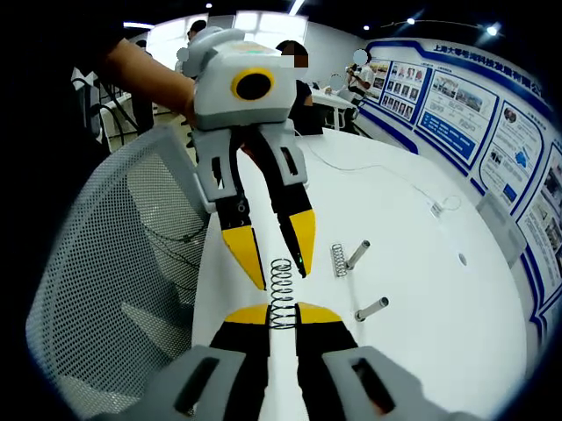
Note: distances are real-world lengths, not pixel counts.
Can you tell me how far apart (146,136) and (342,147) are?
1.981 feet

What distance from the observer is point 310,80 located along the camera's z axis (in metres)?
3.46

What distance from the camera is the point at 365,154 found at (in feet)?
2.00

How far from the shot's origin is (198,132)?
12.5cm

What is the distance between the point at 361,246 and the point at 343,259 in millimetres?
46

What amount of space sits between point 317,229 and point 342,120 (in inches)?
95.43

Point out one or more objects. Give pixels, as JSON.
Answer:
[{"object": "mesh chair", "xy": [105, 289]}]

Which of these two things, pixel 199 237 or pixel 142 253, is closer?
pixel 142 253

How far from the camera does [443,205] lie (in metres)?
0.40

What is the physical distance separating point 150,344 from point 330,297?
0.24m

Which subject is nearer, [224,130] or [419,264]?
[224,130]

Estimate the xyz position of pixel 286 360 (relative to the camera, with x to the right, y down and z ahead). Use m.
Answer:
(0.003, 0.160, 0.161)

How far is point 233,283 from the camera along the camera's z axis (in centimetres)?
22.0

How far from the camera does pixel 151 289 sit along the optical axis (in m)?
0.19

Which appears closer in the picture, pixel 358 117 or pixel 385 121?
pixel 385 121

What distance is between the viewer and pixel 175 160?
0.801 feet

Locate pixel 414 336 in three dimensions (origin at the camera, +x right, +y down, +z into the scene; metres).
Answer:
(0.197, 0.181, 0.184)

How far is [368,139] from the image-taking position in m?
0.78
